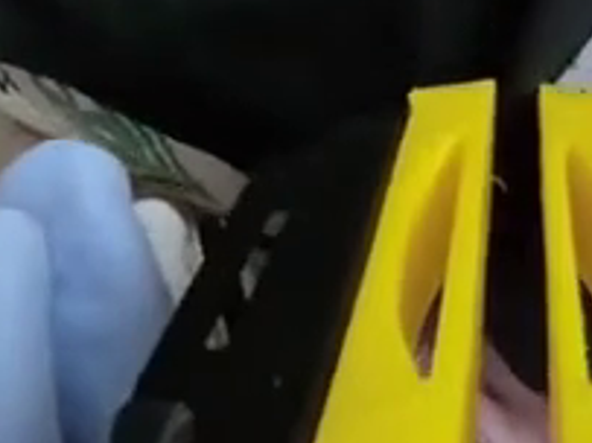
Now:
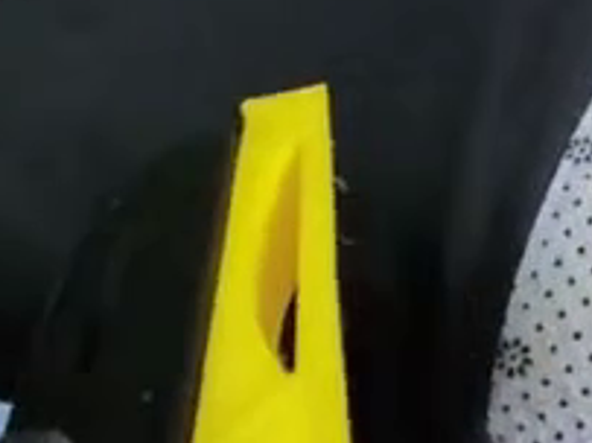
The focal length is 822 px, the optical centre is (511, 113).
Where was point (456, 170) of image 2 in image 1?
out of view
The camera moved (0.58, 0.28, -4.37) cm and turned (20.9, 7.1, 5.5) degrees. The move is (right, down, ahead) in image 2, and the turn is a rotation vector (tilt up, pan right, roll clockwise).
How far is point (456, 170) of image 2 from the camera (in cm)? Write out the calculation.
Same point in image 1: out of view, so can't triangulate
Estimated depth ≈ 24.8 cm
